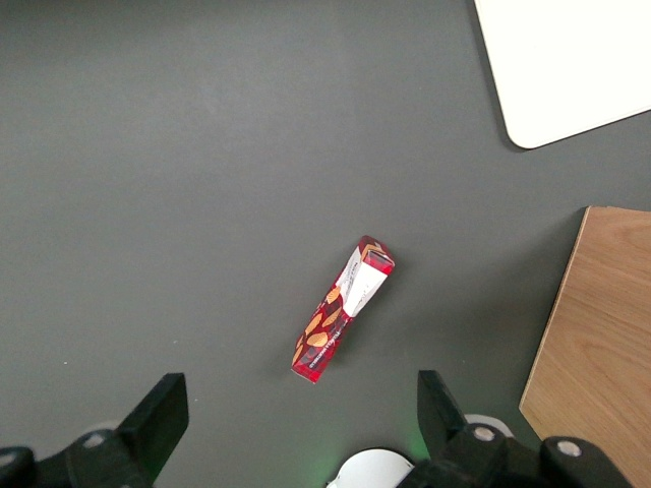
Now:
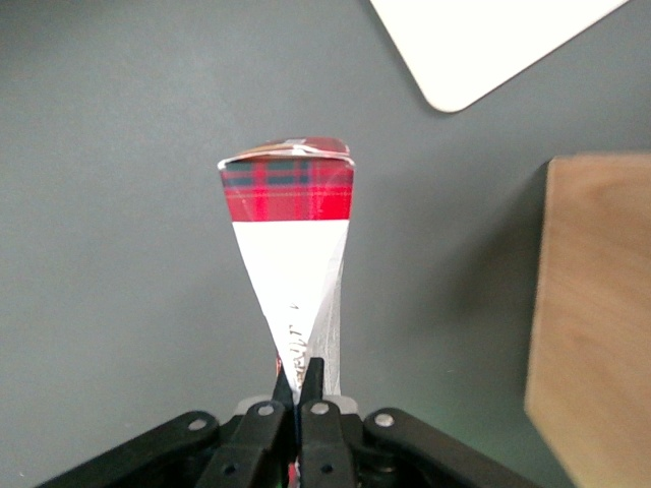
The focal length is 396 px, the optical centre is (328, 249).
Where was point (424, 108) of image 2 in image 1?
[502, 140]
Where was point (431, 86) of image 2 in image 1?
[515, 122]
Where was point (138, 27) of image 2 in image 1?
[301, 19]
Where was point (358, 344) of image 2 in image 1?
[396, 318]
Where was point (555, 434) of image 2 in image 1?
[546, 424]
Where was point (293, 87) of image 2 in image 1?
[406, 97]
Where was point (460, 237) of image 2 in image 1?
[502, 250]
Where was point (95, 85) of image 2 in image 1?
[251, 53]
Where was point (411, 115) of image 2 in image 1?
[491, 143]
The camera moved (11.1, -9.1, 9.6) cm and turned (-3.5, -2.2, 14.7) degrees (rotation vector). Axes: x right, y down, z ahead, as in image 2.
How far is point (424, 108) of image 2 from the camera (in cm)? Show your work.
Match in image 1: (502, 140)
Lens distortion: small
Without the rotation = (502, 140) rotated by (3.5, 2.2, -14.7) degrees = (486, 67)
Parallax in x = 486 - 424 = 62 px
Pixels from centre = 486 - 328 = 158 px
Depth = (focal length * move right - pixels from centre * move ahead) / parallax = (396 * 11.1 - 158 * 9.6) / 62 = (4395.6 - 1516.8) / 62 = 2878.8 / 62 = 46.4 cm
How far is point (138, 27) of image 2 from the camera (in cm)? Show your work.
Match in image 1: (301, 19)
Lens distortion: small
Without the rotation = (301, 19) rotated by (3.5, 2.2, -14.7) degrees = (253, 0)
Parallax in x = 253 - 138 = 115 px
Pixels from centre = 253 - 328 = -75 px
Depth = (focal length * move right - pixels from centre * move ahead) / parallax = (396 * 11.1 - (-75) * 9.6) / 115 = (4395.6 - (-720)) / 115 = 5115.6 / 115 = 44.5 cm
